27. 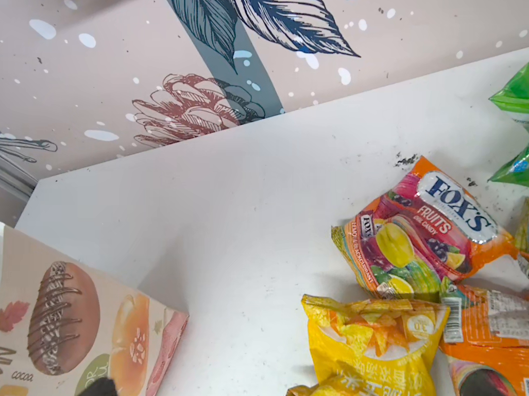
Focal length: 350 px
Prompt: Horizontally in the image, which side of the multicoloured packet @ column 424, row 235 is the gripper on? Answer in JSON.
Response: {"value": "left"}

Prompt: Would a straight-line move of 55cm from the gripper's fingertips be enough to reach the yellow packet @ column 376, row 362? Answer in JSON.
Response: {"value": true}

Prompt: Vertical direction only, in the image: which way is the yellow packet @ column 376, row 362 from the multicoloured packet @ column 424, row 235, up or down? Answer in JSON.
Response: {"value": "down"}

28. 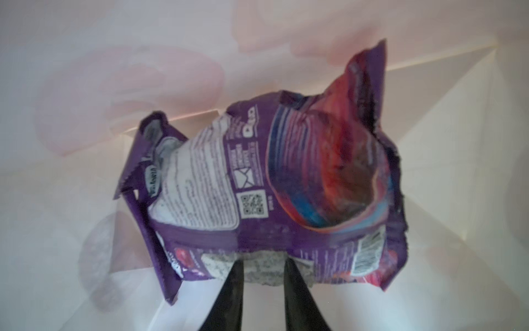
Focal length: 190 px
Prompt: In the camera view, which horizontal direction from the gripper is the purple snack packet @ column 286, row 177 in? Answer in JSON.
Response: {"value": "right"}

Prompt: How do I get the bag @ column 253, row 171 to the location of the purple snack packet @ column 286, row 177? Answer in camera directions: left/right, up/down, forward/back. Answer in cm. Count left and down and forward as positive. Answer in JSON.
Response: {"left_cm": -1.4, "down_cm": 0.2, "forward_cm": -0.2}

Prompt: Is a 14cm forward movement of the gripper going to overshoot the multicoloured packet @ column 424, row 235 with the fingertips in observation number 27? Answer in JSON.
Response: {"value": false}

